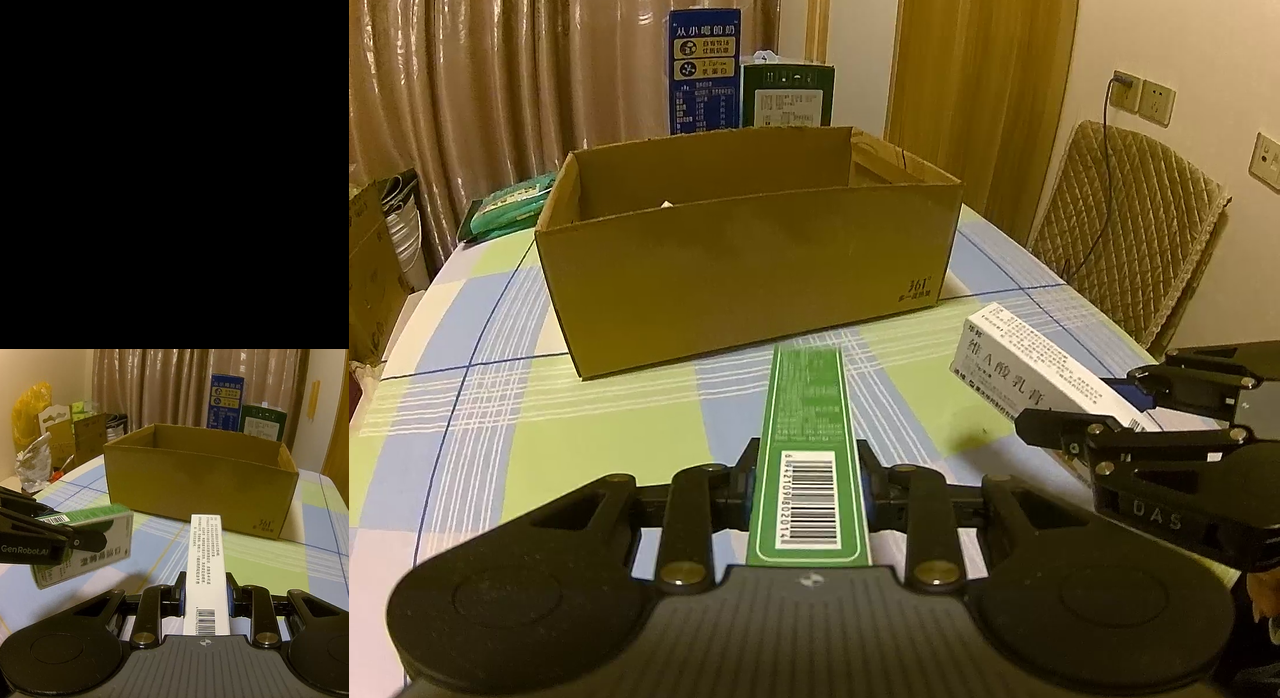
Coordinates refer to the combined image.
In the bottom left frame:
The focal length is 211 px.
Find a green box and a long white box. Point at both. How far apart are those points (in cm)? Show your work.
Green box: pixel (120, 533), depth: about 19.4 cm
Long white box: pixel (205, 557), depth: about 13.2 cm
Offset across the image: about 8.4 cm
Depth offset = 19.4 - 13.2 = 6.2 cm
Total distance = sqrt(offset across the image^2 + depth offset^2) = sqrt(8.4^2 + 6.2^2) = 10.4 cm
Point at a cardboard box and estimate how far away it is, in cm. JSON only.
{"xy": [200, 484], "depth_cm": 32.6}
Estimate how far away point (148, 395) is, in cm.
140.1
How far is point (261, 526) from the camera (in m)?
0.346
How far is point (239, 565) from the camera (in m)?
0.302
